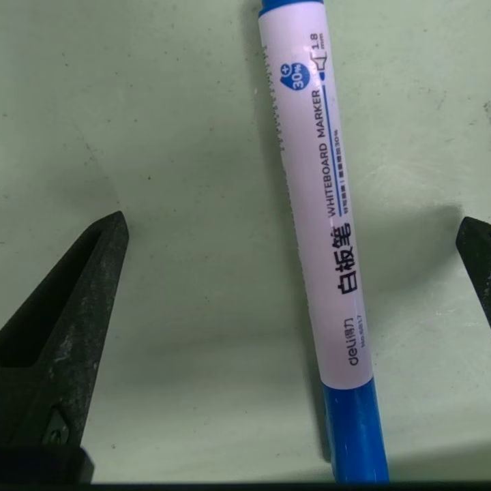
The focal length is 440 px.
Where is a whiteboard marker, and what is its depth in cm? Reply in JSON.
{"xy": [320, 224], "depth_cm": 11.1}
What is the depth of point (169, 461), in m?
0.145
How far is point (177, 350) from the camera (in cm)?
13.5
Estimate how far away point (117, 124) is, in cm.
11.8
